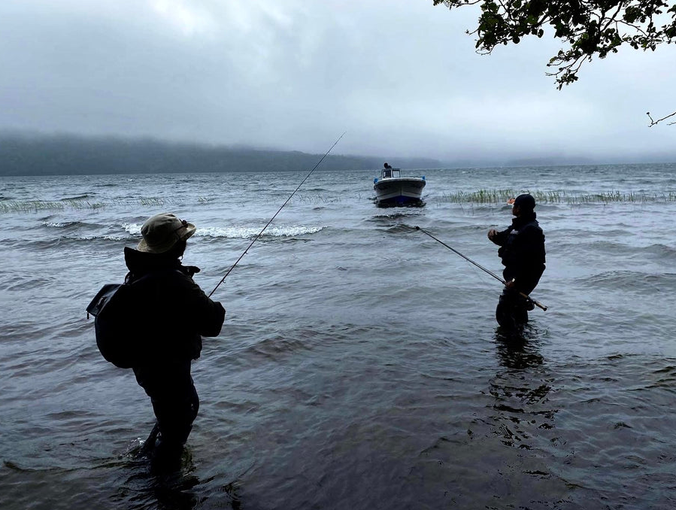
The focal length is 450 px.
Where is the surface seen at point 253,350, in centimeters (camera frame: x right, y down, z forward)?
(-139, 158, 730)

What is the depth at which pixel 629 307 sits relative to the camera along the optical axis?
9173 mm

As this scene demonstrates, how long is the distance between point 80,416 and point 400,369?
4126 millimetres

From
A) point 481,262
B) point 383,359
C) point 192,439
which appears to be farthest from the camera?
point 481,262

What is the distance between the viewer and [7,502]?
12.4 feet

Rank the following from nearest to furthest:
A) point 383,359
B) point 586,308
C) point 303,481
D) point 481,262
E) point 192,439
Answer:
point 303,481 < point 192,439 < point 383,359 < point 586,308 < point 481,262

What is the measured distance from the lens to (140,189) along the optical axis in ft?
225

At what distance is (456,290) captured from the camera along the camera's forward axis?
1074 centimetres

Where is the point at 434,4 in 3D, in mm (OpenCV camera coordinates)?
(909, -2362, 4254)

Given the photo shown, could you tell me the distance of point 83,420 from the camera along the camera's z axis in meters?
5.19

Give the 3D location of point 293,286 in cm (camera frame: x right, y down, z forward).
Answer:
(-117, 82, 1168)

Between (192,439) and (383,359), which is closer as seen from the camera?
(192,439)

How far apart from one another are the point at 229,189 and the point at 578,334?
210 ft

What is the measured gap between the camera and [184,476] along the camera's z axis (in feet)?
13.4

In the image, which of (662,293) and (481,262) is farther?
(481,262)

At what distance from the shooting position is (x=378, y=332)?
8.05 metres

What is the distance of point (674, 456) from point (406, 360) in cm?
329

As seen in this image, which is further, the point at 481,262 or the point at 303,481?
the point at 481,262

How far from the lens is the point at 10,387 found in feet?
19.7

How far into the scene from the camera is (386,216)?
2890cm

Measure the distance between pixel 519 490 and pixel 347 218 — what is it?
24729mm

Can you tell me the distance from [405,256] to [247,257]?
5.57 m

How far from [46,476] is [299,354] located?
12.2ft
